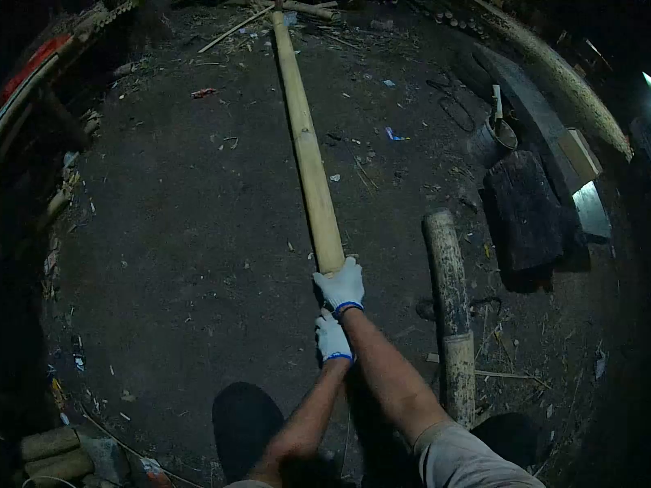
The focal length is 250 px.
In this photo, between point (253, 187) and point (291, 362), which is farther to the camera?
point (253, 187)

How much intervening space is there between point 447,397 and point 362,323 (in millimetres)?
403

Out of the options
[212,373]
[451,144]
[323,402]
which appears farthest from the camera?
[451,144]

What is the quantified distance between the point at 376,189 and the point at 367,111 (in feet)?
1.26

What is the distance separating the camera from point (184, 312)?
589 mm

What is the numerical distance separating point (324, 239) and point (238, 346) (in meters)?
0.36

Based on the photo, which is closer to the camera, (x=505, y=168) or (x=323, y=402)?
(x=323, y=402)

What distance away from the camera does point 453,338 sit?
0.58 m

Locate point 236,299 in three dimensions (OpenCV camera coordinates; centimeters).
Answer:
(-23.5, 14.6, 62.2)

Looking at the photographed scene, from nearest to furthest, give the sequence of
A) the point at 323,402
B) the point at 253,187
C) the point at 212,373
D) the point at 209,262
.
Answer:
the point at 323,402 < the point at 212,373 < the point at 209,262 < the point at 253,187

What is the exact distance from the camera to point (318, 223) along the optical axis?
0.64 m

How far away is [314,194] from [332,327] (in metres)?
0.34

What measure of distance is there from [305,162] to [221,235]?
31.3 cm

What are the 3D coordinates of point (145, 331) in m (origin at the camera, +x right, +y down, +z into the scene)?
(-0.507, 0.244, 0.540)

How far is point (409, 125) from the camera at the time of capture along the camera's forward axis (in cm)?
91.7

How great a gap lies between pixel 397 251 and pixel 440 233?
140 mm

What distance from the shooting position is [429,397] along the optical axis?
0.991ft

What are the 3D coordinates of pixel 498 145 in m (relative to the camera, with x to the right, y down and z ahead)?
(0.684, -0.396, 0.758)

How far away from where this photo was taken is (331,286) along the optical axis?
0.58m

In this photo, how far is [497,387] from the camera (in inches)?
24.66

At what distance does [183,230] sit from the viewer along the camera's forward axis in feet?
2.10

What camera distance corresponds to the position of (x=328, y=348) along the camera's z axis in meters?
0.52

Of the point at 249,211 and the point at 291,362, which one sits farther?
the point at 249,211
